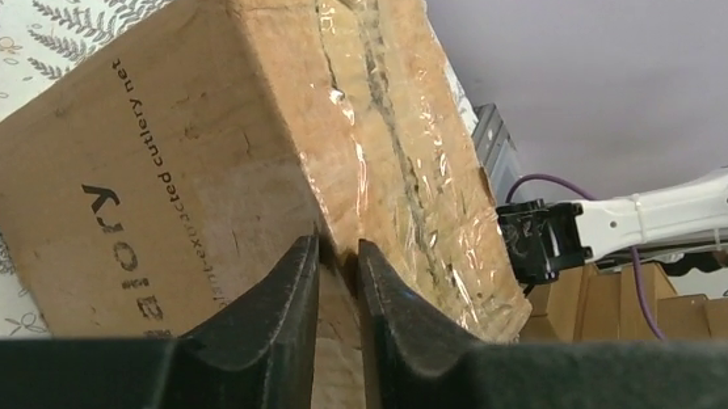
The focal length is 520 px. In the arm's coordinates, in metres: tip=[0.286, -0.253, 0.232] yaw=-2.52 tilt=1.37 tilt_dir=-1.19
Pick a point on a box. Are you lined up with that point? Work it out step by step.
Box: at (278, 104)
Spot straight below the gripper: (122, 296)
Gap right in the image ≈ -0.034 m (measured parallel to the ground, though from here the point appears right of the landing spot)
Gap up in the image ≈ 0.030 m
Image right, in the arm's axes = (cos(yaw), sin(yaw)) = (cos(-2.52), sin(-2.52)) = (-0.813, -0.582)
Image up, in the arm's axes = (-sin(yaw), cos(yaw)) = (0.582, -0.813)
Move = gap right · image right + gap up · image up = -0.034 · (-0.813, -0.582) + 0.030 · (0.582, -0.813) = (0.045, -0.005) m
Goal = tip + move = (0.286, -0.253) + (0.045, -0.005) = (0.331, -0.258) m
Distance to move = √(0.045² + (-0.005)²) = 0.045 m
Lined up (within 0.02 m)? 0.045 ≥ 0.02, so no
